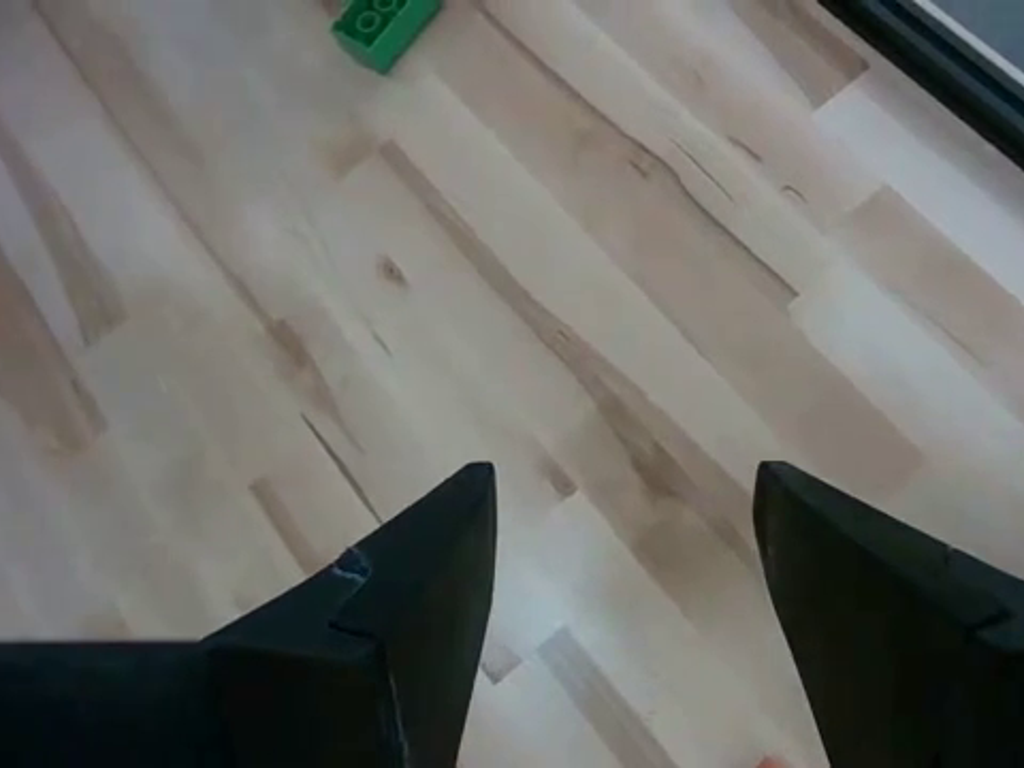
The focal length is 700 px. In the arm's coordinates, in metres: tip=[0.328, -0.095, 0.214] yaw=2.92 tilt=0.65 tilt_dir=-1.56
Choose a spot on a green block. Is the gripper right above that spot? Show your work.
Green block: at (382, 35)
Going straight down, the gripper lands at: (680, 544)
Error right in the picture ≈ -0.155 m
Error up in the picture ≈ 0.277 m
Picture right, in the arm's axes = (cos(yaw), sin(yaw)) = (cos(2.92), sin(2.92)) = (-0.976, 0.220)
Picture up, in the arm's axes = (-sin(yaw), cos(yaw)) = (-0.220, -0.976)
Move = error right × picture right + error up × picture up = -0.155 × (-0.976, 0.220) + 0.277 × (-0.220, -0.976) = (0.090, -0.304) m
Goal = tip + move = (0.328, -0.095) + (0.090, -0.304) = (0.418, -0.399) m
Length of the move = √(0.090² + (-0.304)²) = 0.317 m
Lined up (within 0.02 m)? 0.317 ≥ 0.02, so no
